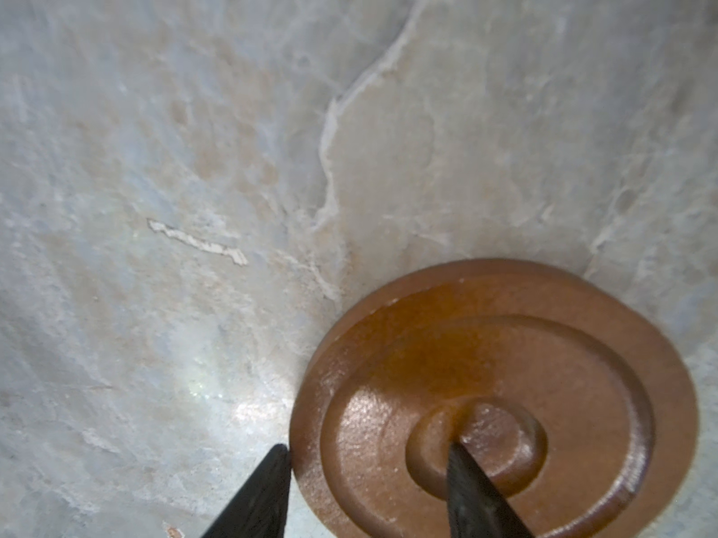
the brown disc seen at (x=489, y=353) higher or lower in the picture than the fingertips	higher
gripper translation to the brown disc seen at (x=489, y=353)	3.4 cm right, 3.9 cm up and 0.0 cm forward
